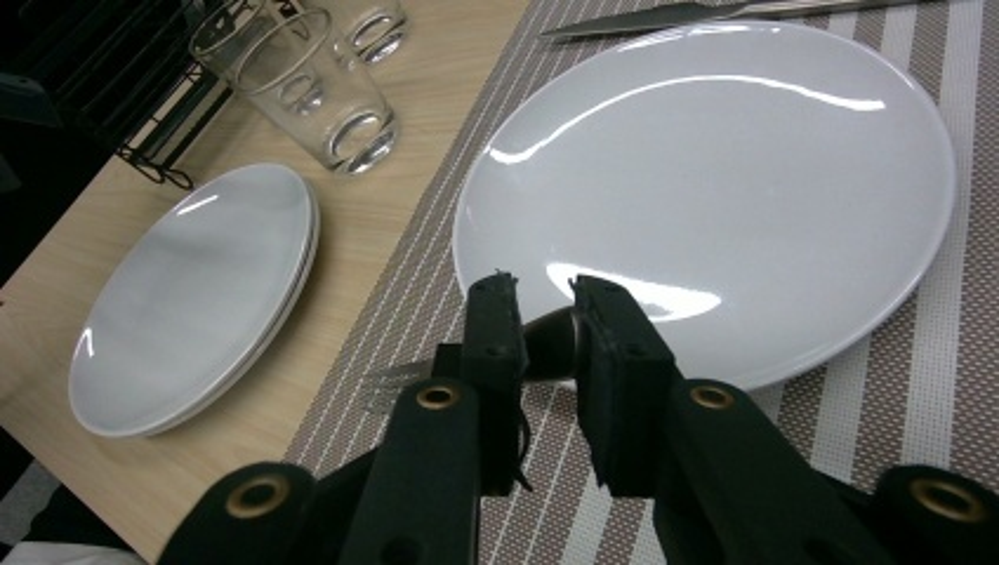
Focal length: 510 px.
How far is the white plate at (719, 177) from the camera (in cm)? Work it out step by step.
Physical size ~ 20.1 cm
Edge pixels: (508, 118), (929, 262)
Apparent size = sqrt((929 - 508)**2 + (262 - 118)**2) = 445 px
Depth = focal length * physical size / apparent size = 510 * 20.1 / 445 = 23.0 cm
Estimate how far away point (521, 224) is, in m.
0.26
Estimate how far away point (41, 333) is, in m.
0.44
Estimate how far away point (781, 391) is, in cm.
17.9
